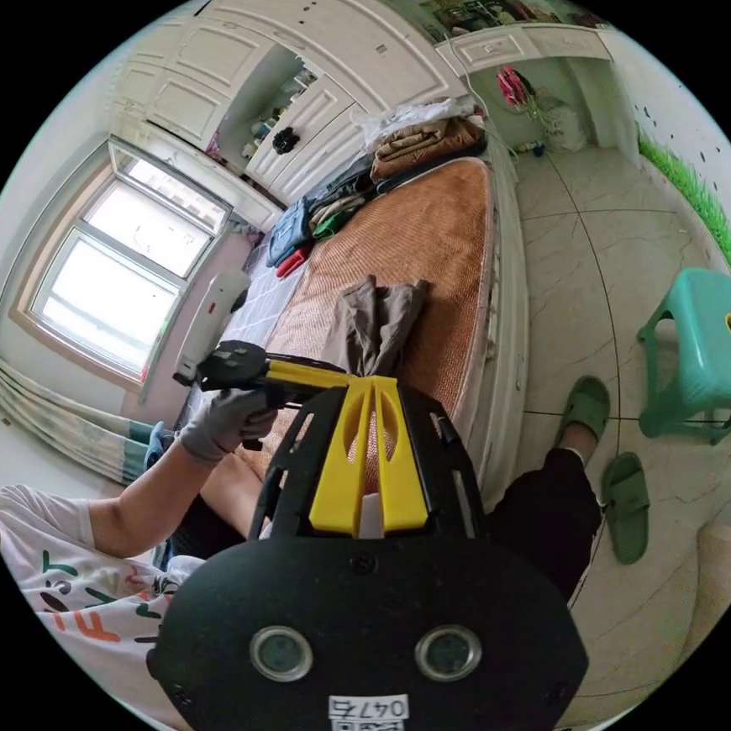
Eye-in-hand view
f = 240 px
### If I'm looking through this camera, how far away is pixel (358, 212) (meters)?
0.750 m

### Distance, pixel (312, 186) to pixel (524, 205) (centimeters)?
137.9 cm

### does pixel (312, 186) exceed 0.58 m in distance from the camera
yes

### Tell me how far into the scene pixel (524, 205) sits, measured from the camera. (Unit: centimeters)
90.7 cm

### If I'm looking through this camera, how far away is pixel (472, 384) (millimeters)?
249 mm

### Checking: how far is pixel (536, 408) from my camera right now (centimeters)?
60.8 cm

